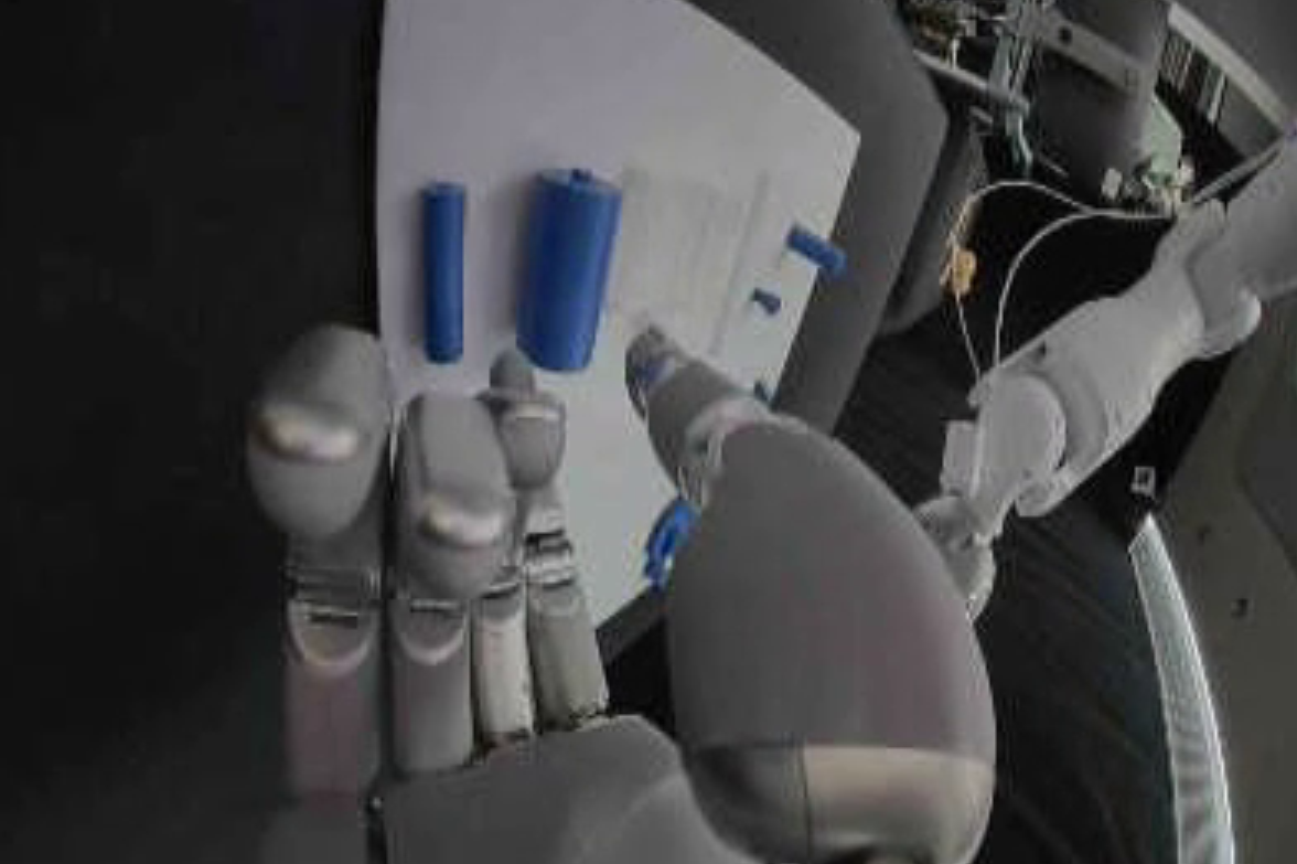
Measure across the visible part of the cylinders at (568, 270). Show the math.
Real size ≈ 3.1 cm
Edge pixels: (524, 262), (605, 278)
Size in the image = √((605 - 524)² + (278 - 262)²) = 83 px
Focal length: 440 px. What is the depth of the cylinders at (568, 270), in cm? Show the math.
Distance = focal length · real size / size in the image = 440 · 3.1 / 83 = 16.4 cm
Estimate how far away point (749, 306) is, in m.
0.308
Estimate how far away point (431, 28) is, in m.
0.104
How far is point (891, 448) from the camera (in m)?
1.644
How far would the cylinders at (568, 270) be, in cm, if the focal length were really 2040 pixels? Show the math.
Distance = focal length · real size / size in the image = 2040 · 3.1 / 83 = 76.2 cm
